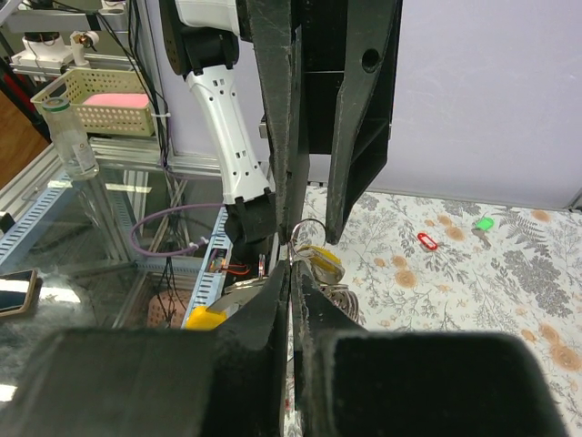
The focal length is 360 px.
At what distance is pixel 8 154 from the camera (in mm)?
1885

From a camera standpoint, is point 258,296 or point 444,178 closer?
point 258,296

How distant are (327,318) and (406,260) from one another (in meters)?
0.625

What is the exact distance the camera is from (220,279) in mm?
613

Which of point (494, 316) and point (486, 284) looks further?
point (486, 284)

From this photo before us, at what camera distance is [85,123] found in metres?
0.900

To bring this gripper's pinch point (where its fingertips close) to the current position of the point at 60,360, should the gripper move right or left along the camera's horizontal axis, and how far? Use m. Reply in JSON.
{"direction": "left", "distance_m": 0.021}

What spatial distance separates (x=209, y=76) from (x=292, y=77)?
0.376 metres

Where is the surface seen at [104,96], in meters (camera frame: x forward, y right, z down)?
(1.000, -0.539, -0.359)

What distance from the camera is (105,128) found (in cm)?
90.4

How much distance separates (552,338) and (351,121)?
62.2 centimetres

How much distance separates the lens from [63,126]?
69.2 centimetres

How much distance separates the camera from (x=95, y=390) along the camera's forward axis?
1.22 inches

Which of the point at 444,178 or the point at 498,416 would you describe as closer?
the point at 498,416

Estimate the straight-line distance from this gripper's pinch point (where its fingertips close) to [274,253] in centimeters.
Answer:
50.8

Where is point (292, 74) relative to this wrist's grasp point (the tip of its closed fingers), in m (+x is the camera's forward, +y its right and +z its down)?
(0.010, 0.000, -0.085)

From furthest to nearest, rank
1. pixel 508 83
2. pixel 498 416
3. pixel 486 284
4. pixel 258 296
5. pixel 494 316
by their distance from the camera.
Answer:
pixel 508 83
pixel 486 284
pixel 494 316
pixel 258 296
pixel 498 416

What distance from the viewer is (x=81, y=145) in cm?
72.5

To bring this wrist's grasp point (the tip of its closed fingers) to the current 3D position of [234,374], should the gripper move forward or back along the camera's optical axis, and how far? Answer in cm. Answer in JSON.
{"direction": "back", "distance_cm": 11.3}

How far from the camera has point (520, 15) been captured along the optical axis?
2.031 ft

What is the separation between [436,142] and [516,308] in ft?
1.263

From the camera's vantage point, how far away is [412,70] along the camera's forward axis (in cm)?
69.9

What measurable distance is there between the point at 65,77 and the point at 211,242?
722mm

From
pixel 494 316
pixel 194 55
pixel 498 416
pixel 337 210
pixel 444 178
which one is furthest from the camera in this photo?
pixel 444 178

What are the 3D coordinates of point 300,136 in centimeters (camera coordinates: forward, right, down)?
(17.1, 0.3, -4.1)

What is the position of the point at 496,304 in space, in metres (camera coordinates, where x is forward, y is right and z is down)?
(0.615, 0.352, 0.143)

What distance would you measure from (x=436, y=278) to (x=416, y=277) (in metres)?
0.037
